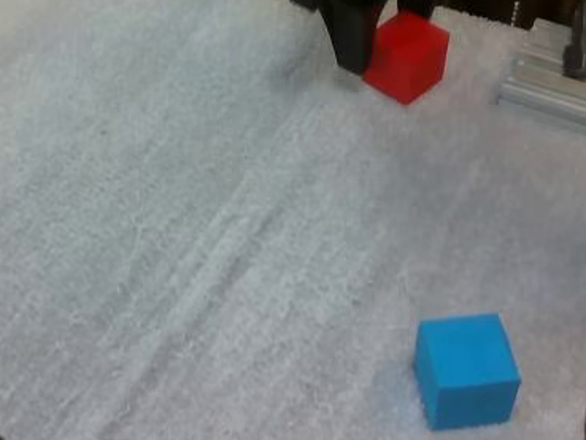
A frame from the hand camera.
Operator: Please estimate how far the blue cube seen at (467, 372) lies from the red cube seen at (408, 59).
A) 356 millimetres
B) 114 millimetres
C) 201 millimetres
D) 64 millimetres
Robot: C
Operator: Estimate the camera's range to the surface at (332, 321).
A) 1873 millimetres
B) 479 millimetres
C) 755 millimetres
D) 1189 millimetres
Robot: B
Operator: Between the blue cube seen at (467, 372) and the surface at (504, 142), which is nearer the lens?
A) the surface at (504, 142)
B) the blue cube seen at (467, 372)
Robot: B
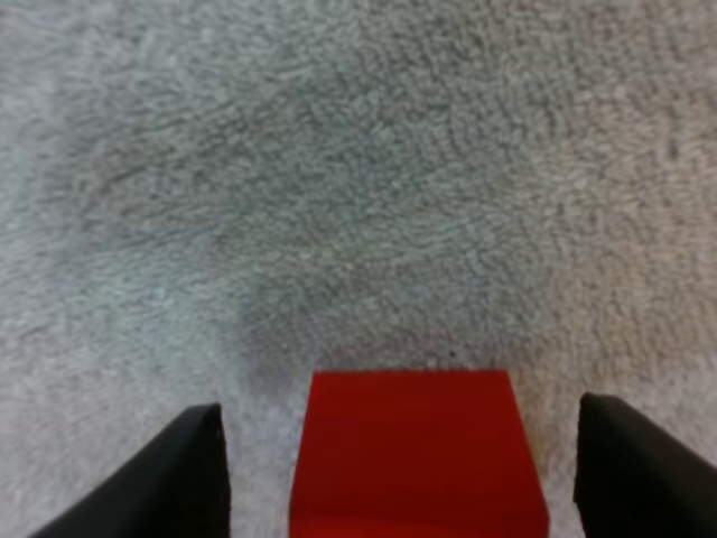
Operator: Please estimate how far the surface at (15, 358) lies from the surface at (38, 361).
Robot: 5 millimetres
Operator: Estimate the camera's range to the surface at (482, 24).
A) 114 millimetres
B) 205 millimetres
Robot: A
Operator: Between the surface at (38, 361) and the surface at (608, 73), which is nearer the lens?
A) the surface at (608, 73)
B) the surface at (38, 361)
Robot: A
